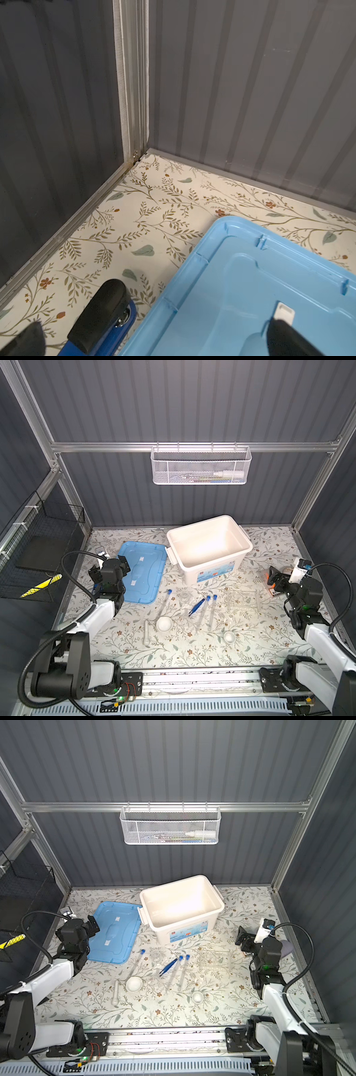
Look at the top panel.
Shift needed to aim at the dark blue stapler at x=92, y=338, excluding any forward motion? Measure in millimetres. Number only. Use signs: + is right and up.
-54, -101
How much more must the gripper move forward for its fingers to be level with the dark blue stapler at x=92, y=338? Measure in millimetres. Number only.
69
